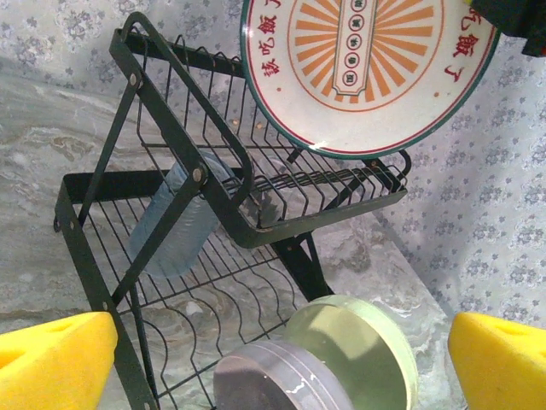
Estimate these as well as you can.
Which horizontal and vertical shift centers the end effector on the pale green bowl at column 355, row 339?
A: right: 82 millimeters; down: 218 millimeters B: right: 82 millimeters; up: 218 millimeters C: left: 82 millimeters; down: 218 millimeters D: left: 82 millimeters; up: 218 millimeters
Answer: A
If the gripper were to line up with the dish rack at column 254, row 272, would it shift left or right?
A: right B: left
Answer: B
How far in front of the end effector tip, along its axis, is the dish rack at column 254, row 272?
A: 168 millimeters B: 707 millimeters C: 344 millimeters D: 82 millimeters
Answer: C
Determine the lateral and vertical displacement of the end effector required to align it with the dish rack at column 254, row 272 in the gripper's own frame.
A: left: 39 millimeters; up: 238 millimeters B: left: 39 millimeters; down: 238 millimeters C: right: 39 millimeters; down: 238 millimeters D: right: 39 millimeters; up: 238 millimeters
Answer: B
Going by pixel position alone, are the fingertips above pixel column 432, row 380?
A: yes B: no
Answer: A
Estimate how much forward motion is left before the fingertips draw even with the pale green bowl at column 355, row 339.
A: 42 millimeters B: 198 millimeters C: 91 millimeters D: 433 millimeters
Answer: B
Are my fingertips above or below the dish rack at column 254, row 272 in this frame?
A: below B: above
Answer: A
